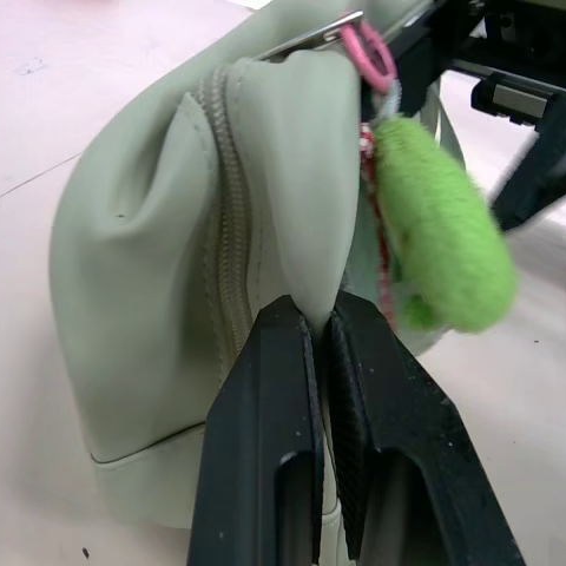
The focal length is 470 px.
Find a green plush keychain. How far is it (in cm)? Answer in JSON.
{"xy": [454, 256], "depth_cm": 9.2}
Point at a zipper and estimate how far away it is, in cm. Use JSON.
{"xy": [229, 241], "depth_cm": 10.1}
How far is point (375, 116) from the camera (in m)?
0.112
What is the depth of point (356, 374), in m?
0.066
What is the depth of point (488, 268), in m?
0.091
